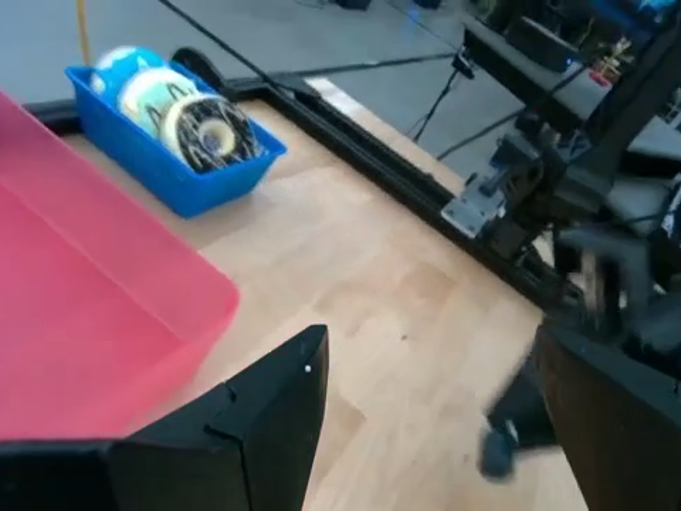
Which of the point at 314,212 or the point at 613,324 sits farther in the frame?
the point at 314,212

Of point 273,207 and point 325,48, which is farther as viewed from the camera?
point 325,48

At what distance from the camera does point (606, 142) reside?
0.44 metres

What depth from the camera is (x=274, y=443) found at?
7.2 cm

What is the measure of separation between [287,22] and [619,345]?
3776 mm

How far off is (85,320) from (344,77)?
10.148ft

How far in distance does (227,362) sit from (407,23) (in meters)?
5.52

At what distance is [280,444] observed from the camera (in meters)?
0.07

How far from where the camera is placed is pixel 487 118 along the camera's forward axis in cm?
367.4

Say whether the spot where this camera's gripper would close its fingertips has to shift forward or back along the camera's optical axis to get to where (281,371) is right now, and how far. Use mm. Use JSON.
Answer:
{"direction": "back", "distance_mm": 26}

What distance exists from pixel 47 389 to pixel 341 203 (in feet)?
1.06

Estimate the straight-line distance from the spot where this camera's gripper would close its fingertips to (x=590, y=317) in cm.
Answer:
17.2

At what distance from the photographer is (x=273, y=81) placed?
0.62 meters

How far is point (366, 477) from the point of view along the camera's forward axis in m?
0.30

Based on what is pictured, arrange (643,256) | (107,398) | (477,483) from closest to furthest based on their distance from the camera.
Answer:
(643,256)
(107,398)
(477,483)

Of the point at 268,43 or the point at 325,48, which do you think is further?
the point at 325,48

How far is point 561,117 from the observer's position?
0.78 m

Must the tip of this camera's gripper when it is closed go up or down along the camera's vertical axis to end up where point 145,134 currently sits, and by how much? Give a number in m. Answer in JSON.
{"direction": "up", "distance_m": 0.114}

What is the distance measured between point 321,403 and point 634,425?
0.06 meters

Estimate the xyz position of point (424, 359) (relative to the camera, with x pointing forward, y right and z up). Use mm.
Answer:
(392, 74, -90)

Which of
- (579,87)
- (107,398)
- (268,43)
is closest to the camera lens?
(107,398)

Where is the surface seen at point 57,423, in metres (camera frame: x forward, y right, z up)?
(0.257, -0.149, -0.089)

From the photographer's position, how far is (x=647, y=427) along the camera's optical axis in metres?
0.06

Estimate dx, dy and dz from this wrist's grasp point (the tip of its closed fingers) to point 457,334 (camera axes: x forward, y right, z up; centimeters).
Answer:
(32.5, 9.1, -5.5)

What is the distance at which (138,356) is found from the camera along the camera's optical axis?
0.30 metres

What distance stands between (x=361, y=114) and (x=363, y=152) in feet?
0.45

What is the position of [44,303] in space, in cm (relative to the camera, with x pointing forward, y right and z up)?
(30.2, -18.2, -3.0)
